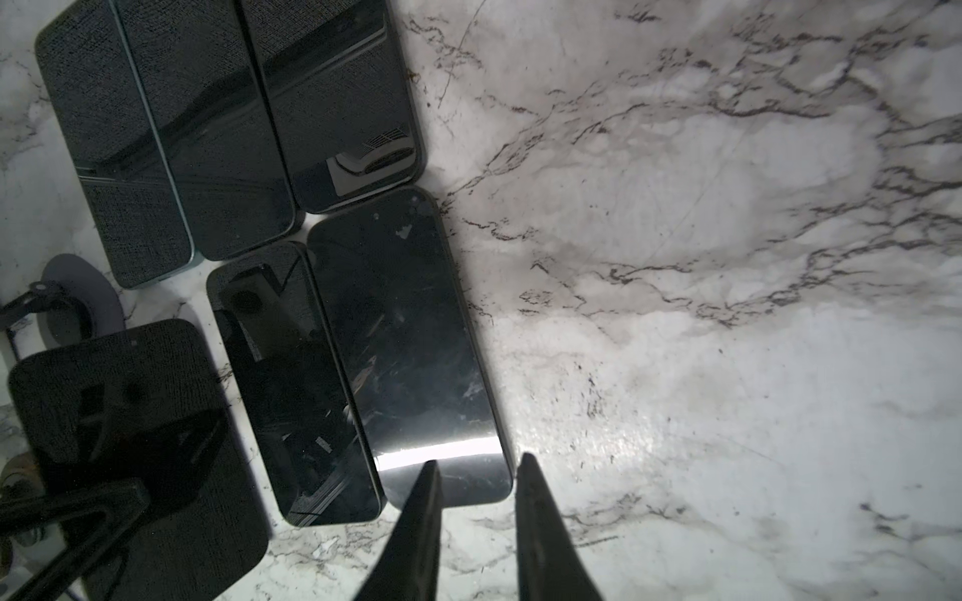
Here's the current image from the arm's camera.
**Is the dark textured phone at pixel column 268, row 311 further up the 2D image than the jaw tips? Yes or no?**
yes

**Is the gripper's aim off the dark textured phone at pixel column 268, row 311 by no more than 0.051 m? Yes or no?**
no

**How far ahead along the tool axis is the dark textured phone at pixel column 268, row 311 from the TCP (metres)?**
0.098

